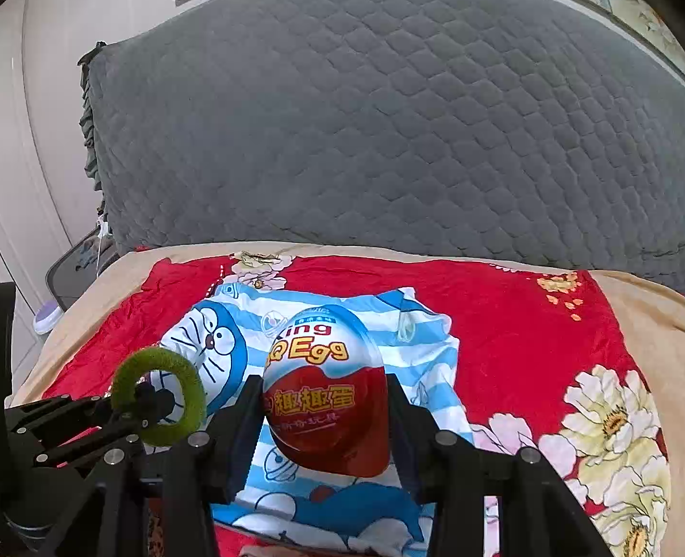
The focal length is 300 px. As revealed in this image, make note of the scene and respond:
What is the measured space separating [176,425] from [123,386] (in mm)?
43

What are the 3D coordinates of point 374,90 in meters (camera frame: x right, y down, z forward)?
(0.056, -0.311, 0.416)

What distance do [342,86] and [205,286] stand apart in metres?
0.399

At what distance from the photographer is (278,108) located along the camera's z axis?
45.0 centimetres

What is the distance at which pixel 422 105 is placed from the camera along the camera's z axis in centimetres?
41.3

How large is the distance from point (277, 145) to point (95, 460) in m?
0.516

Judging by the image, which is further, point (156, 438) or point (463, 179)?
point (463, 179)

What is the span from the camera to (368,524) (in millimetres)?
171

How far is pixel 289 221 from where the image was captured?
1.793 ft

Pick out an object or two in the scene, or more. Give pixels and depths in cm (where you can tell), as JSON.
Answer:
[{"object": "large toy egg", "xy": [324, 393], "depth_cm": 9.1}, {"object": "tan sheet", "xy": [653, 315]}]

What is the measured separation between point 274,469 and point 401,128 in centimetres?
49.9

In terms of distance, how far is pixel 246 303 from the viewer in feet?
1.121

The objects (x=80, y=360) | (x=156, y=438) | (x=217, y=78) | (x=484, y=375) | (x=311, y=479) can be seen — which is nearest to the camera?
(x=156, y=438)

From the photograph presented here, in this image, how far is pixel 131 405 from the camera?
0.130 metres

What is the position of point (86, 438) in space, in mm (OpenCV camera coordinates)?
(-125, 75, 87)

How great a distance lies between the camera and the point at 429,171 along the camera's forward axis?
1.526 ft

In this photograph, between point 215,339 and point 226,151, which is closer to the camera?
point 215,339

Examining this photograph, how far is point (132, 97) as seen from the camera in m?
0.443
